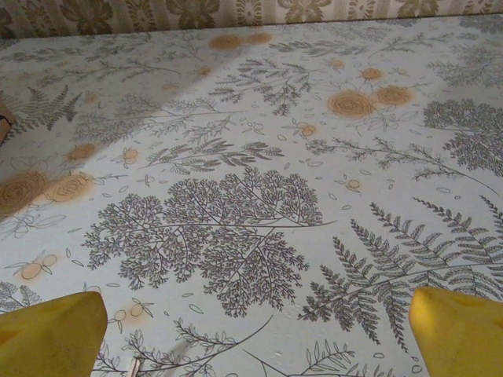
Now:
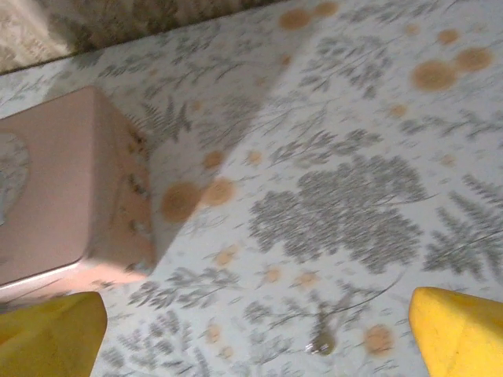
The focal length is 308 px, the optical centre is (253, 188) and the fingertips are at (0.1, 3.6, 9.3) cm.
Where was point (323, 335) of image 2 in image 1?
out of view
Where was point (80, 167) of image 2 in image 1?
out of view
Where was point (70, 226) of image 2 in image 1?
out of view
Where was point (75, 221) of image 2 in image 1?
out of view
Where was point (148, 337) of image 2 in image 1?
out of view
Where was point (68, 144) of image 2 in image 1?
out of view
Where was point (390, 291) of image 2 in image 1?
[245, 345]
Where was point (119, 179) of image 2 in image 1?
out of view
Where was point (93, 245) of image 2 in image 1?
out of view
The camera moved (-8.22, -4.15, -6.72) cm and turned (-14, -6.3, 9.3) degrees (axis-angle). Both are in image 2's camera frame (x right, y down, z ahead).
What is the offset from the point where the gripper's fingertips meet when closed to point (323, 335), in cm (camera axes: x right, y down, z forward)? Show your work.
Match in image 1: out of view, so can't triangulate
Depth by eye ~ 23.4 cm
Right of the camera = (x - centre x) * depth / focal length = (323 - 253) * 23.4 / 308 = 5.3 cm
Down from the camera = (y - centre y) * depth / focal length = (335 - 188) * 23.4 / 308 = 11.2 cm
From the fingertips = (right, down, depth) - fingertips = (5.3, 11.2, 23.4) - (0.1, 3.6, 9.3) = (5.2, 7.6, 14.1) cm
Between the fingers? no
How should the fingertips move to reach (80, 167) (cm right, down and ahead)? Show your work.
Match in image 1: out of view, so can't triangulate
Depth by eye ~ 25.0 cm
Right of the camera ~ -14.2 cm
Down from the camera ~ -1.7 cm
From the fingertips = (right, down, depth) - fingertips = (-14.2, -1.7, 25.0) - (0.1, 3.6, 9.3) = (-14.3, -5.3, 15.7) cm
Between the fingers? no
